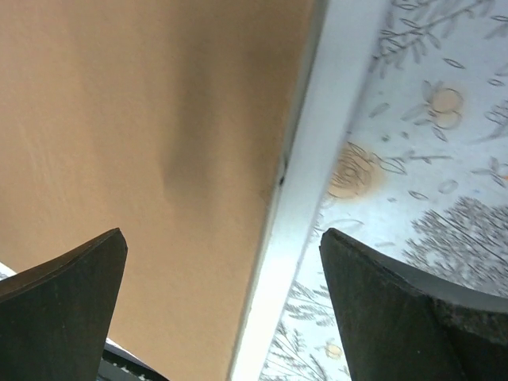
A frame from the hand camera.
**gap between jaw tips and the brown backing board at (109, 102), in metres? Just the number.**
0.103

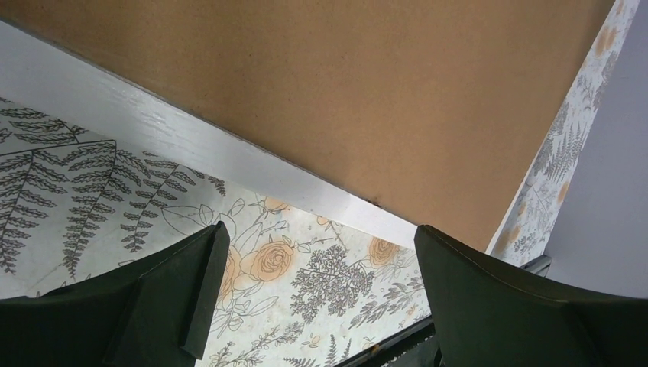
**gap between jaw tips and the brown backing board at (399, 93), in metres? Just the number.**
0.089

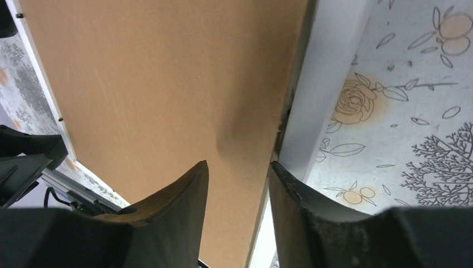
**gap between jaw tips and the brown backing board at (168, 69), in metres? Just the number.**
0.078

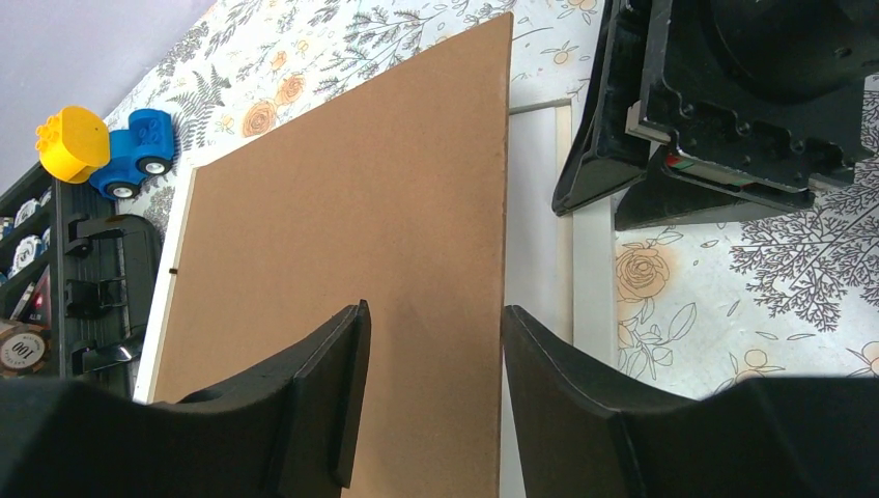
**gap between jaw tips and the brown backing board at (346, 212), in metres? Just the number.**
0.120

